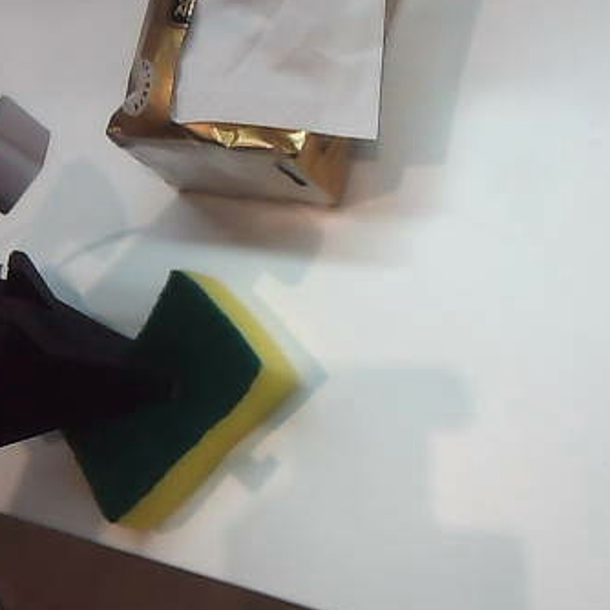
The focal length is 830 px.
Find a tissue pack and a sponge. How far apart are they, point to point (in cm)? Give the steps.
Tissue pack: pixel (240, 126), depth: about 34.3 cm
Sponge: pixel (185, 393), depth: about 36.8 cm
Difference across the image: about 11.3 cm
Depth difference = 36.8 - 34.3 = 2.5 cm
Distance = sqrt(difference across the image^2 + depth difference^2) = sqrt(11.3^2 + 2.5^2) = 11.6 cm
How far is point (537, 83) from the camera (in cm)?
35.3
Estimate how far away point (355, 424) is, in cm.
36.1
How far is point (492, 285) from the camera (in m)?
0.346
